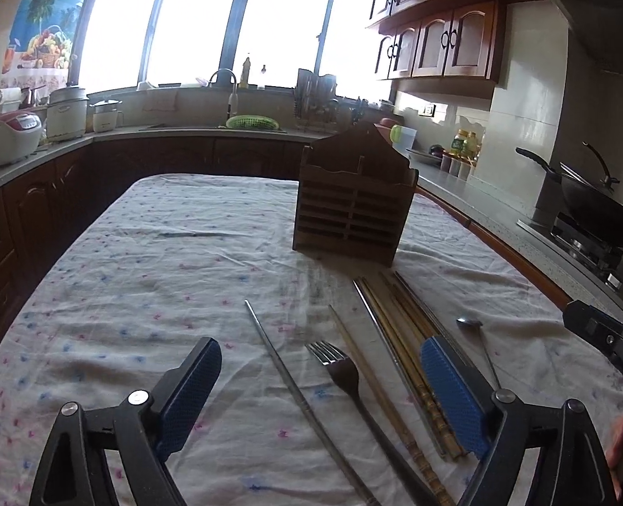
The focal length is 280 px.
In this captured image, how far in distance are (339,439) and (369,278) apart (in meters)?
0.241

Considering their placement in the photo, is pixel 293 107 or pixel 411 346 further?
pixel 293 107

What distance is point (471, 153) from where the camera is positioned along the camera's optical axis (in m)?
1.231

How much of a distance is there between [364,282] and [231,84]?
6.341 ft

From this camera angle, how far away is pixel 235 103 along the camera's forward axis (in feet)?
5.511

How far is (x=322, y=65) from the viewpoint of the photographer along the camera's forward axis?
6.366 ft

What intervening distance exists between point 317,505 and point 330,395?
9.6cm

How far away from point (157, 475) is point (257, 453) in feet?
0.444

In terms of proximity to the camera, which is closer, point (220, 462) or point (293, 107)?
point (220, 462)

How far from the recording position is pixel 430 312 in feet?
1.060

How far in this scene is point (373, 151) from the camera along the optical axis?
1.310 ft

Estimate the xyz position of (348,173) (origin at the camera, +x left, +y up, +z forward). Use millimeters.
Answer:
(-48, 105, 360)

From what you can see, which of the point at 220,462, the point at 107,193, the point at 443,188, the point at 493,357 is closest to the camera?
the point at 220,462

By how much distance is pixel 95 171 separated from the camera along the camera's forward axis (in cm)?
121.3

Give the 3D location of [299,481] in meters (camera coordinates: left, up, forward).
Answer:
(0.009, -0.141, 0.132)

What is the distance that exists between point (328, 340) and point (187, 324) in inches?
5.51

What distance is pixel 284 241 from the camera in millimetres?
435

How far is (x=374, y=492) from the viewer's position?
0.122m

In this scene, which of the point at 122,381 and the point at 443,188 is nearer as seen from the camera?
the point at 122,381

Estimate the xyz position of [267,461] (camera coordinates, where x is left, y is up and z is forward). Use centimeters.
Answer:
(3.0, -13.3, 14.3)

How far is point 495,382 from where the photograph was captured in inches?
7.98

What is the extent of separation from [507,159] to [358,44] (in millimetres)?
1808

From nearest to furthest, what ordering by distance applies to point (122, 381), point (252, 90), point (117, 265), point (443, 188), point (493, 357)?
point (122, 381) < point (493, 357) < point (117, 265) < point (443, 188) < point (252, 90)
